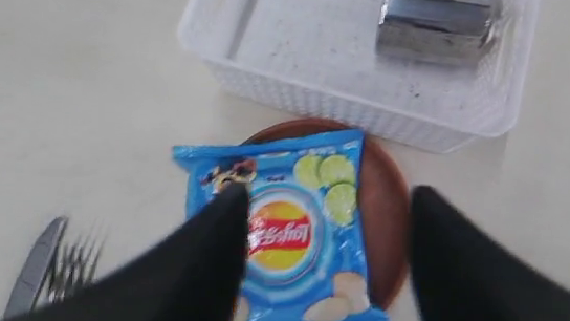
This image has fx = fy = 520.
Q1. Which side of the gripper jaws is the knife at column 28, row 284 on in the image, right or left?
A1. left

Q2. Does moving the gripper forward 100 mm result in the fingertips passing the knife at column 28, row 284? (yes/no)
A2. no

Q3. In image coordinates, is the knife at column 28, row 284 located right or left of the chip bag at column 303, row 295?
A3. left

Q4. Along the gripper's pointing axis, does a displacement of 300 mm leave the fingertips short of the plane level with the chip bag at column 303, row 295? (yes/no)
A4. no

